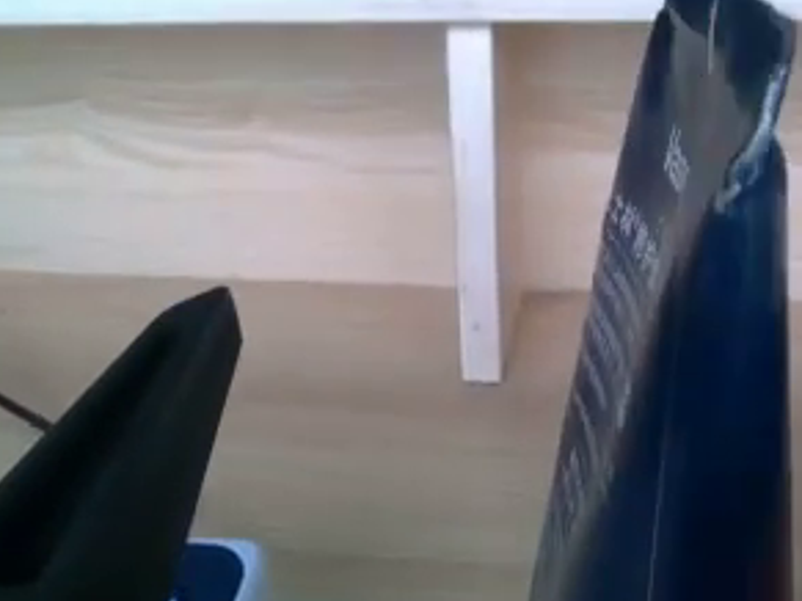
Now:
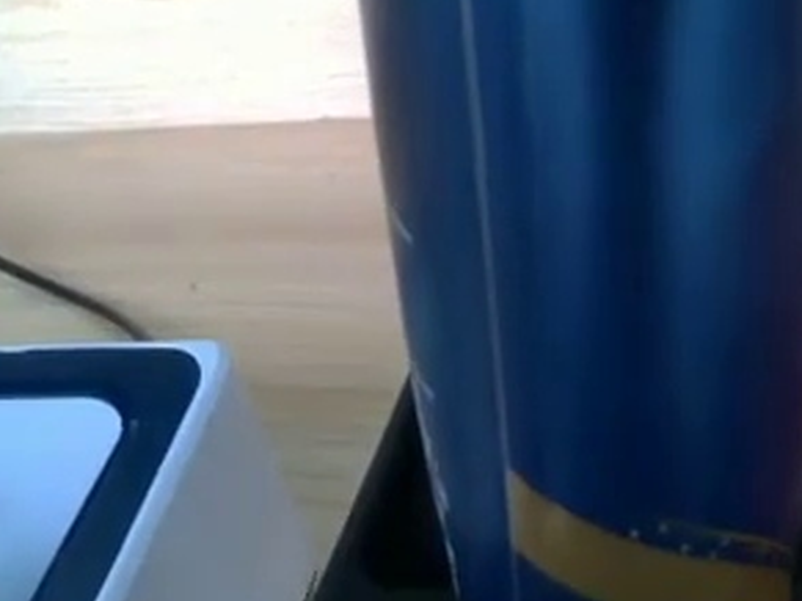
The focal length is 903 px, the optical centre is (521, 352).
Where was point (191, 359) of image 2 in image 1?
[235, 557]
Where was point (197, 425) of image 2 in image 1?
out of view
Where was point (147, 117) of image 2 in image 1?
[150, 267]
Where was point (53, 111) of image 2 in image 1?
[62, 255]
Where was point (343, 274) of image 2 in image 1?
[330, 441]
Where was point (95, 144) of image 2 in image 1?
[100, 290]
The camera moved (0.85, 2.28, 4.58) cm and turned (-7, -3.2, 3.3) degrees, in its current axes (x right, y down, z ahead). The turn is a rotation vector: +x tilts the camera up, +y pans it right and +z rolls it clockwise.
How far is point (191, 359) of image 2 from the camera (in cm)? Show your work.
In image 1: (235, 557)
Lens distortion: small
Corrected for the turn = (235, 557) rotated by (7, 3.2, -3.3) degrees = (304, 455)
Parallax in x = 304 - 191 = 113 px
Pixels from centre = 304 - 521 = -217 px
Depth = (focal length × move right - pixels from centre × move ahead) / parallax = (903 × 0.85 - (-217) × 4.58) / 113 = (767.55 - (-993.86)) / 113 = 1761.41 / 113 = 15.6 cm
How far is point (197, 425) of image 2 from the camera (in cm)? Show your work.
In image 1: out of view, so can't triangulate
Depth ≈ 15.0 cm
